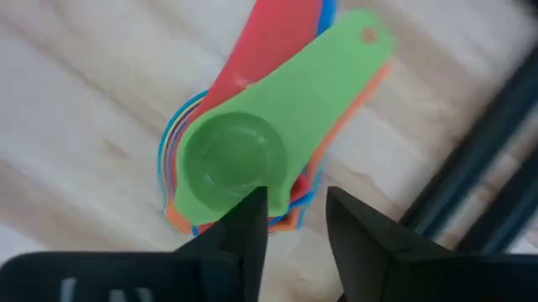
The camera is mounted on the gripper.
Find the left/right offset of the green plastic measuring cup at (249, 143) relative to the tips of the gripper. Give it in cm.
2.1 cm left.
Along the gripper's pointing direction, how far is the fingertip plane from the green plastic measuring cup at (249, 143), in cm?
2.0 cm.
